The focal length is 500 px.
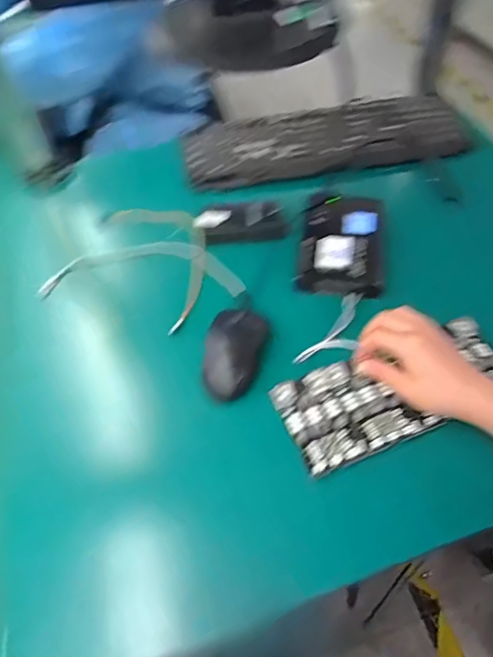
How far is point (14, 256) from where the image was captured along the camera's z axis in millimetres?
660

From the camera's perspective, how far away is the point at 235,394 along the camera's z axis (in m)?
0.515

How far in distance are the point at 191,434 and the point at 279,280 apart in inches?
8.88

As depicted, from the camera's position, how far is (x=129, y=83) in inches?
41.02

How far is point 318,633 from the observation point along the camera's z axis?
1.016 m

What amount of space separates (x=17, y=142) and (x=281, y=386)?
1.698 ft

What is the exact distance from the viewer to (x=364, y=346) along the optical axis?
460 mm

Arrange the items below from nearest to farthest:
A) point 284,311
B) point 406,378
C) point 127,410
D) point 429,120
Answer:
point 406,378, point 284,311, point 127,410, point 429,120

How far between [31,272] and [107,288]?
0.101 meters

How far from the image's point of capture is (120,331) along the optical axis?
2.110ft

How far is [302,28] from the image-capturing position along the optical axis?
1.970 feet

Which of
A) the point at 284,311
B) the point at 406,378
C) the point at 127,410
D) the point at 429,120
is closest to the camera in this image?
the point at 406,378

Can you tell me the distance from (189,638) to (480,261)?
0.677 m

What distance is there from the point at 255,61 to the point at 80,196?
31.1 cm

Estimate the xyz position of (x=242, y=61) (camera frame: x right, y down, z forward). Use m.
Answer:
(-0.005, -0.352, 0.635)

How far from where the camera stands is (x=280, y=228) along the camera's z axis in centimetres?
60.5

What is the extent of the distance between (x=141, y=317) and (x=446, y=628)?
87.8 cm

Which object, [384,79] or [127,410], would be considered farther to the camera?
[384,79]

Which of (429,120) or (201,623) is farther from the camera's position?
(429,120)

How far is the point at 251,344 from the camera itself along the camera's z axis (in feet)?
1.734

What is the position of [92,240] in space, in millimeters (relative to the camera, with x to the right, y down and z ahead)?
(-197, -116, 655)

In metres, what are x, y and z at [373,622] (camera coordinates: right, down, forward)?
(0.250, 0.572, 1.005)

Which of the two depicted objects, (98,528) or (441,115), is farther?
(441,115)
